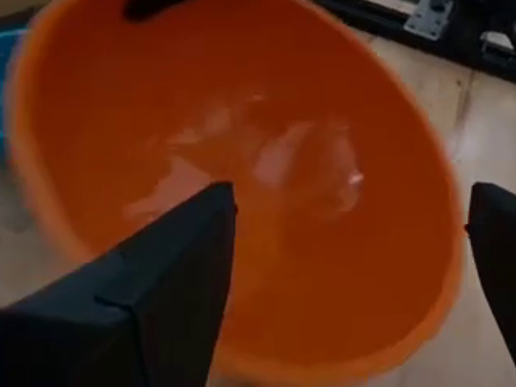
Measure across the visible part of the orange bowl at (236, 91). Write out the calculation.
Physical span ≈ 21.0 cm
Edges: (42, 12), (441, 322)
Apparent span = √((441 − 42)² + (322 − 12)²) = 505 px
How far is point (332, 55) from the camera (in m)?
0.316
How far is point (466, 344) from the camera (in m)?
0.346
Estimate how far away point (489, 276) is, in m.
0.097
